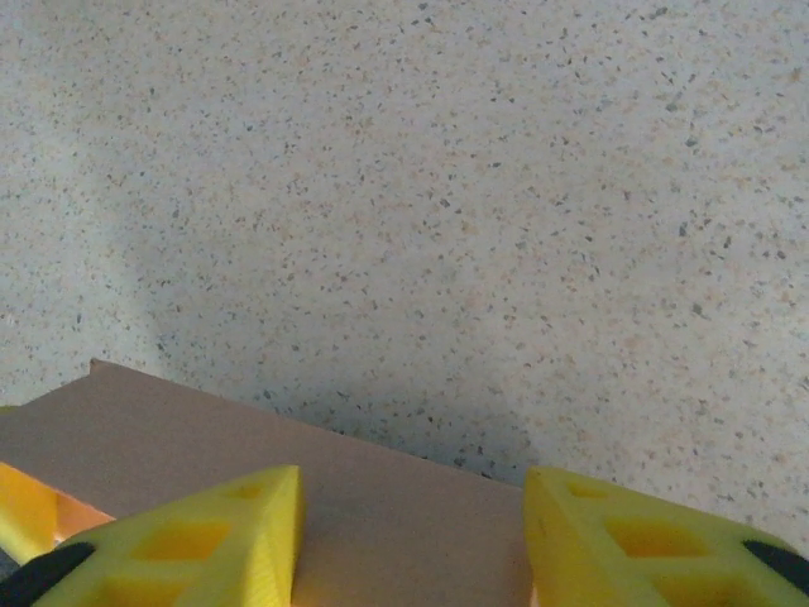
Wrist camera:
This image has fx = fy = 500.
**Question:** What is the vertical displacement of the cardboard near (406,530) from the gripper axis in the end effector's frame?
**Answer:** 0.4 in down.

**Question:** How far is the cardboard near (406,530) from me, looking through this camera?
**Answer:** Approx. 3.8 in.

